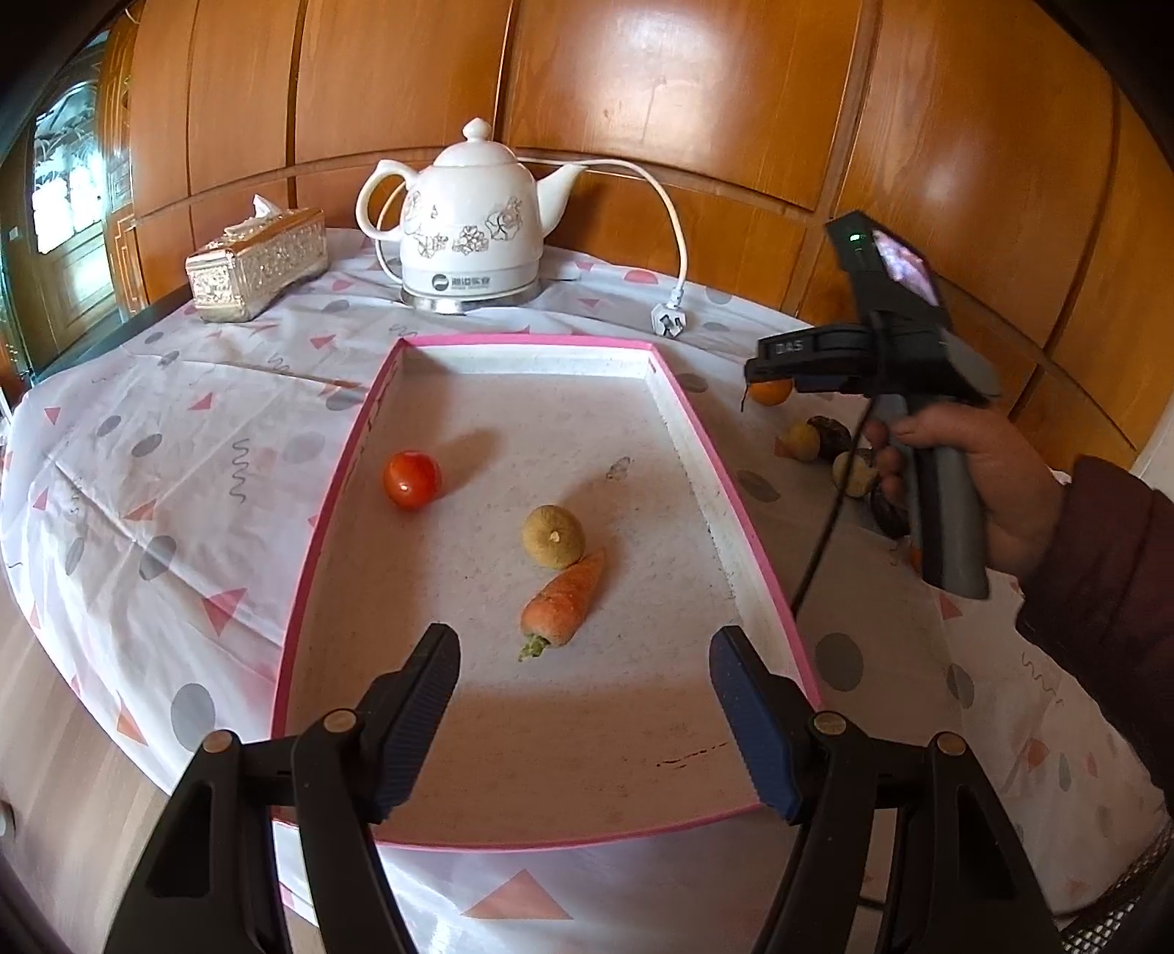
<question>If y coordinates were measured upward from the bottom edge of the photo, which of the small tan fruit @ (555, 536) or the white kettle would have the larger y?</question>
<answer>the white kettle</answer>
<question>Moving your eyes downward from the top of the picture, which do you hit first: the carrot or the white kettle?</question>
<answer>the white kettle</answer>
